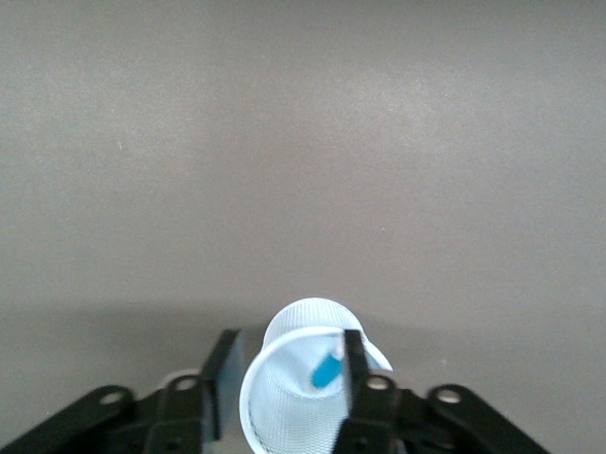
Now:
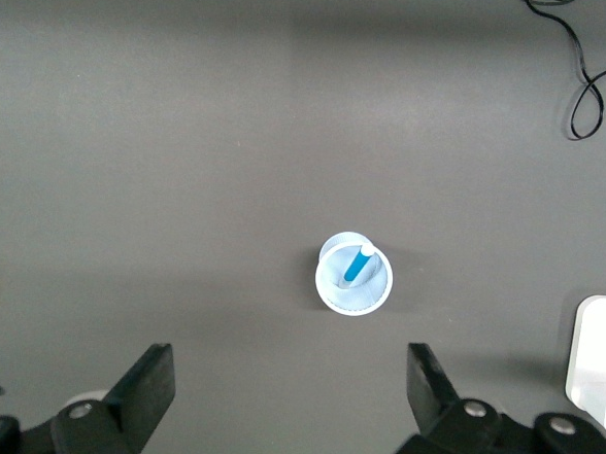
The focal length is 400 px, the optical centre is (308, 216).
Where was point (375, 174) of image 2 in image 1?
[360, 195]
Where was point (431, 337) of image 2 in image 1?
out of view
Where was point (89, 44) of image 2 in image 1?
out of view
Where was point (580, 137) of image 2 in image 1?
out of view
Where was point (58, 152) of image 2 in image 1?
out of view
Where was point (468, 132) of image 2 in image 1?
[513, 122]
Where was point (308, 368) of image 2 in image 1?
out of view
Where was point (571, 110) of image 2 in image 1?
out of view
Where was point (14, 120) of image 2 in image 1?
out of view
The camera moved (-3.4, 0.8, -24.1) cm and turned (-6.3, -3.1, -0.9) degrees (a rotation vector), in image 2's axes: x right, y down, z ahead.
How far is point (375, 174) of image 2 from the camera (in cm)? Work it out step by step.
Same point in image 1: (360, 195)
Lens distortion: small
Corrected for the turn = (360, 195) rotated by (6.3, 3.1, 0.9) degrees = (384, 151)
Parallax in y = 151 − 174 = -23 px
Pixels from centre = 151 − 216 = -65 px
Depth = (focal length × move down − pixels from centre × move ahead) / parallax = (400 × 0.8 − (-65) × (-24.1)) / (-23) = (320 − 1566.5) / (-23) = -1246.5 / (-23) = 54.2 cm
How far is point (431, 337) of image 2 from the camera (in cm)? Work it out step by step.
Same point in image 1: out of view, so can't triangulate
Depth ≈ 57.8 cm
